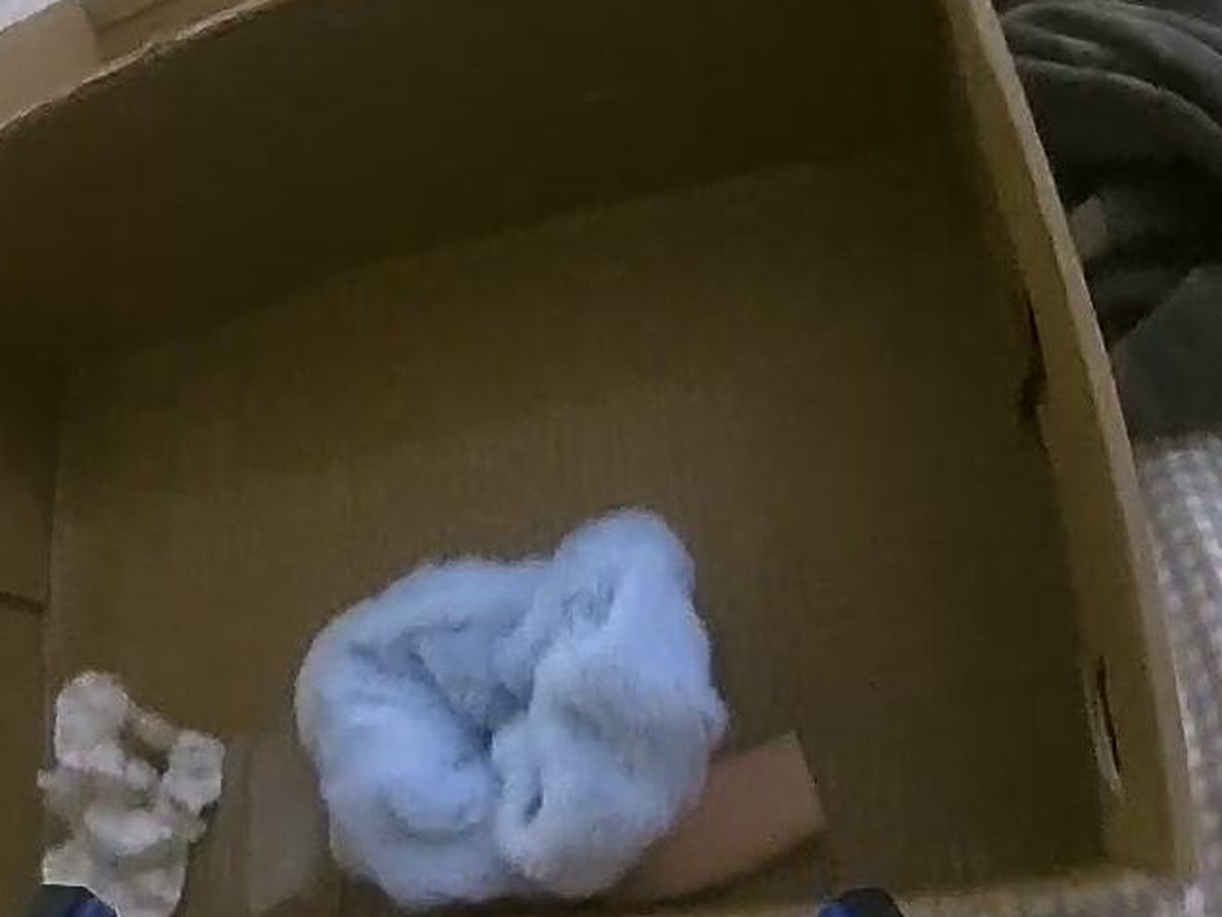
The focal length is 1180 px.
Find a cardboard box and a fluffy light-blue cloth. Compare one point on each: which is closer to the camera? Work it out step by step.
Cardboard box: pixel (594, 152), depth ~ 26.9 cm
Fluffy light-blue cloth: pixel (508, 733), depth ~ 22.5 cm
Comparison: 22.5 < 26.9
Closer to the camera: fluffy light-blue cloth
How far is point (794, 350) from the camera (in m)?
0.262
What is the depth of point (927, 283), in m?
0.251
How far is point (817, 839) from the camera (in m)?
0.231
